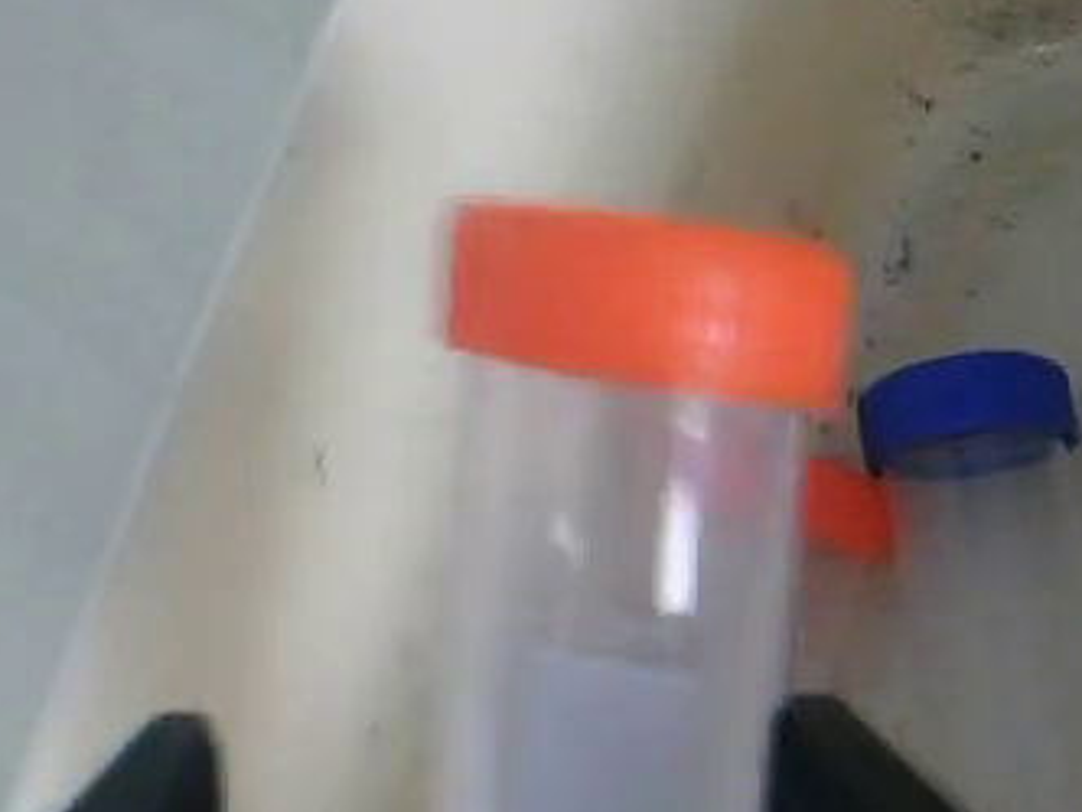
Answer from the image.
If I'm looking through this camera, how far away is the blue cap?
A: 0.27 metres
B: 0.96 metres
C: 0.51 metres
A
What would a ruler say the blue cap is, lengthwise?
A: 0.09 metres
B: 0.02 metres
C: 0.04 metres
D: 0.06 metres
C
